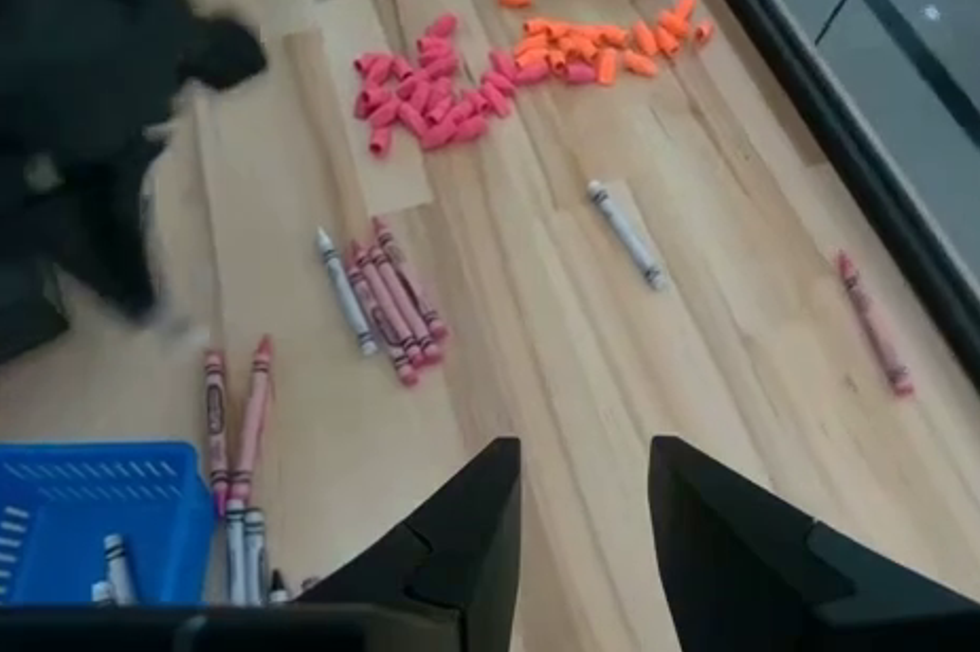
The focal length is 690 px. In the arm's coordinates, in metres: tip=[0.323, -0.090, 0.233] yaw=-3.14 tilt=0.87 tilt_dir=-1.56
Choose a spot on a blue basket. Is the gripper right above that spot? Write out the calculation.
Blue basket: at (26, 504)
Spot straight below the gripper: (551, 637)
Offset right in the picture ≈ -0.254 m
Offset up in the picture ≈ 0.053 m
Picture right, in the arm's axes = (cos(yaw), sin(yaw)) = (cos(-3.14), sin(-3.14)) = (-1.000, -0.002)
Picture up, in the arm's axes = (-sin(yaw), cos(yaw)) = (0.002, -1.000)
Move = offset right × picture right + offset up × picture up = -0.254 × (-1.000, -0.002) + 0.053 × (0.002, -1.000) = (0.254, -0.052) m
New position = tip + move = (0.323, -0.090) + (0.254, -0.052) = (0.577, -0.142) m
Distance to move = √(0.254² + (-0.052)²) = 0.259 m
Lined up (within 0.02 m)? 0.259 ≥ 0.02, so no
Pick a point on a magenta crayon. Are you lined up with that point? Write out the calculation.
Magenta crayon: at (388, 242)
Spot straight below the gripper: (551, 637)
Offset right in the picture ≈ -0.095 m
Offset up in the picture ≈ 0.214 m
Picture right, in the arm's axes = (cos(yaw), sin(yaw)) = (cos(-3.14), sin(-3.14)) = (-1.000, -0.002)
Picture up, in the arm's axes = (-sin(yaw), cos(yaw)) = (0.002, -1.000)
Move = offset right × picture right + offset up × picture up = -0.095 × (-1.000, -0.002) + 0.214 × (0.002, -1.000) = (0.095, -0.214) m
New position = tip + move = (0.323, -0.090) + (0.095, -0.214) = (0.418, -0.304) m
Distance to move = √(0.095² + (-0.214)²) = 0.234 m
Lined up (within 0.02 m)? 0.234 ≥ 0.02, so no
